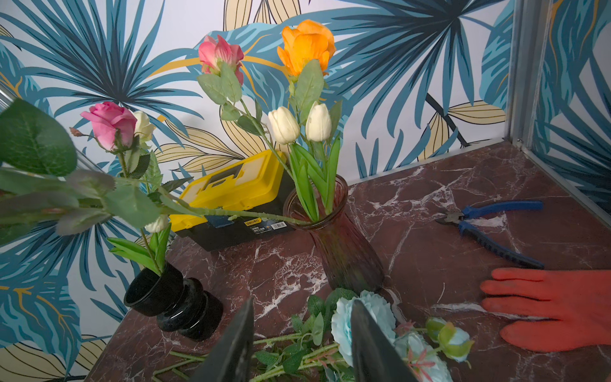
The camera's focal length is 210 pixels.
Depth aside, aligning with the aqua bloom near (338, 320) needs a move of 4.3 cm to the right and 15.1 cm down.
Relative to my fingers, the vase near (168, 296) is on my left.
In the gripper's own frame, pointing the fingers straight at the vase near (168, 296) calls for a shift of 26.0 cm to the left and 27.7 cm down.
